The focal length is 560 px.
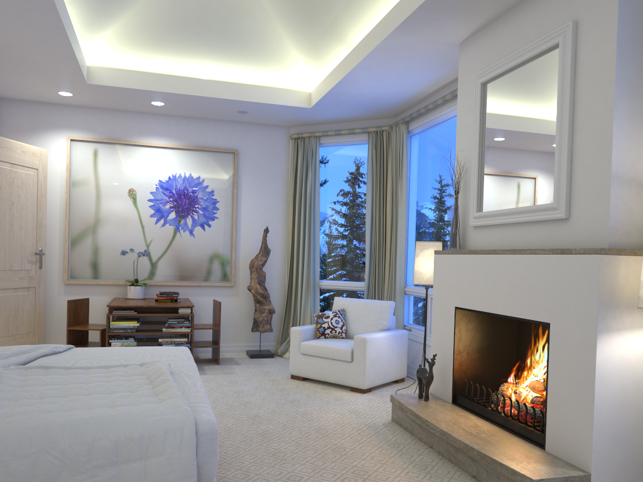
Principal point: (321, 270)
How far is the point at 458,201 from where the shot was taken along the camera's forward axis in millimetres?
3553

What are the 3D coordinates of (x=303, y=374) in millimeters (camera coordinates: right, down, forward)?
(-153, 884, 4744)

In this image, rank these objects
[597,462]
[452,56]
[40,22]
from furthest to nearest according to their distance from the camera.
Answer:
[452,56] → [40,22] → [597,462]

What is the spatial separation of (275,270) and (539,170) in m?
3.69

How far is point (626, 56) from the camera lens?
7.98ft

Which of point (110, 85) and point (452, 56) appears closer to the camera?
point (452, 56)

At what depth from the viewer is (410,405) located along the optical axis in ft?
11.1

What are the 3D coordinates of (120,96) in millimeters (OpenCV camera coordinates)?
(-1858, -1611, 5150)

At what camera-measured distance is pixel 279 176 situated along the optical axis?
20.1 ft

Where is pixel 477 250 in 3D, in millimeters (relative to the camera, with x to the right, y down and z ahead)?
(908, -117, 3236)

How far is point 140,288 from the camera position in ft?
18.2

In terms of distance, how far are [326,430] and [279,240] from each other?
3.06m

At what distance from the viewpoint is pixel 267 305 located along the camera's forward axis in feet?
19.2

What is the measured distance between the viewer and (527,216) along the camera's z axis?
2919 millimetres

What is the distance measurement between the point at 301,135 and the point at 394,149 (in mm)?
1122

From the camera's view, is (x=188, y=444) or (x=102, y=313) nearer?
(x=188, y=444)

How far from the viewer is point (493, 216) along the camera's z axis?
3.22 meters

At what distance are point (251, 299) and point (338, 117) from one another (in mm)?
2139

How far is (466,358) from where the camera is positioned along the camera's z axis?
3.49 meters

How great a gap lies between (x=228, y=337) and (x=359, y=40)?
130 inches

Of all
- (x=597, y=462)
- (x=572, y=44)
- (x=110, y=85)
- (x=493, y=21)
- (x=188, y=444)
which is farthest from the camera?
(x=110, y=85)

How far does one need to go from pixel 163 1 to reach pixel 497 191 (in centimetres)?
312

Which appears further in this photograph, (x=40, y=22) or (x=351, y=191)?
(x=351, y=191)
